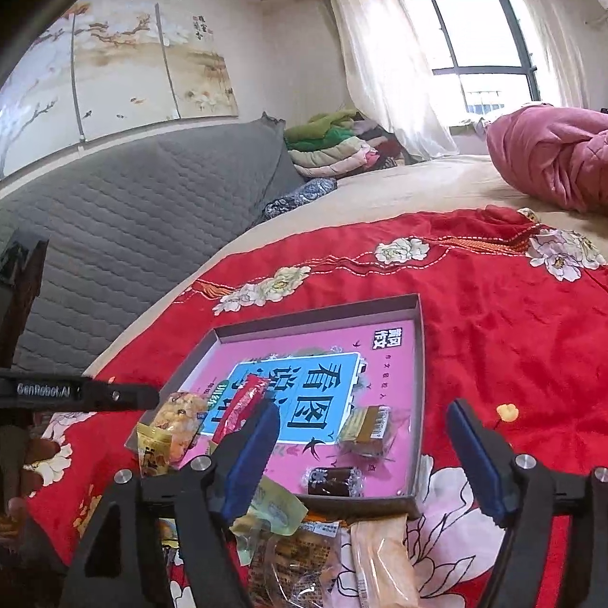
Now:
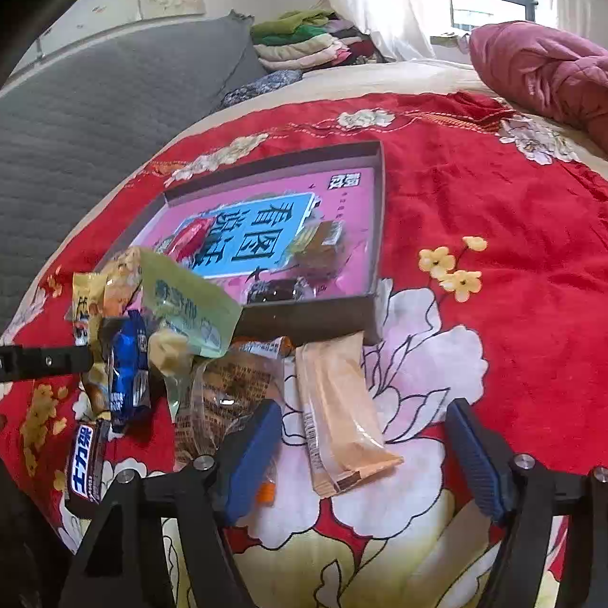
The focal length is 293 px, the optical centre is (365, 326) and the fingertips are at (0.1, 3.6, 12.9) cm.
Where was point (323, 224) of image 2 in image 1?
[370, 410]
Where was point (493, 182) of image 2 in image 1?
[527, 325]
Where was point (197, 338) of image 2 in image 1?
[266, 514]
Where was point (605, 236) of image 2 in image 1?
out of view
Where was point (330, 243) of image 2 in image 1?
[378, 436]
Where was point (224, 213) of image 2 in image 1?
[275, 367]
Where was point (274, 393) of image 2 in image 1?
[333, 558]
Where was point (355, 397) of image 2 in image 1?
[398, 570]
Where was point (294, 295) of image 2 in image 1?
[349, 486]
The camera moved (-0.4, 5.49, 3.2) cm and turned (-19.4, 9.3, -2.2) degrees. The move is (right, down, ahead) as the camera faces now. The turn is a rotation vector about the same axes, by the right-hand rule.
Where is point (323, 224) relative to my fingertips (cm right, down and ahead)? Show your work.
Match in image 1: (370, 410)
Lens distortion: too large to triangulate
Depth ≈ 18.1 cm
Right of the camera ≈ -2.7 cm
Down from the camera ≈ -6.6 cm
From the fingertips = (right, down, depth) - fingertips = (-2.7, -6.6, 18.1) - (0.1, 3.6, 12.9) = (-2.8, -10.2, 5.2) cm
Between the fingers? no
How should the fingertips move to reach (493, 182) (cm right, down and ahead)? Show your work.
Match in image 1: (527, 325)
Lens distortion: too large to triangulate
Depth ≈ 24.2 cm
Right of the camera ≈ 12.6 cm
Down from the camera ≈ -14.2 cm
From the fingertips = (right, down, depth) - fingertips = (12.6, -14.2, 24.2) - (0.1, 3.6, 12.9) = (12.5, -17.8, 11.3) cm
Between the fingers? no
